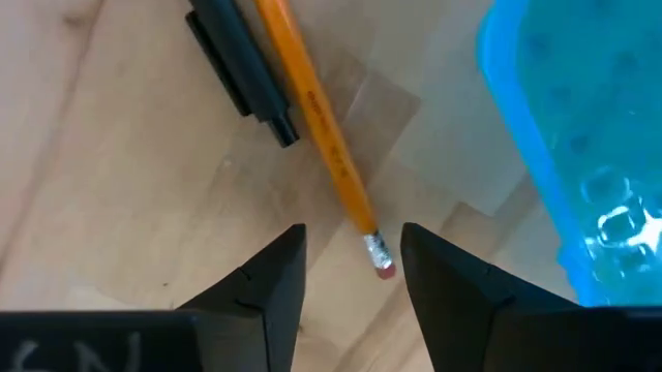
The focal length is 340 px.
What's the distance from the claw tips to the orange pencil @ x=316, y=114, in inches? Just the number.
1.7
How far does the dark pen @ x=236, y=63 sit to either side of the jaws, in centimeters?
3.6 to the left
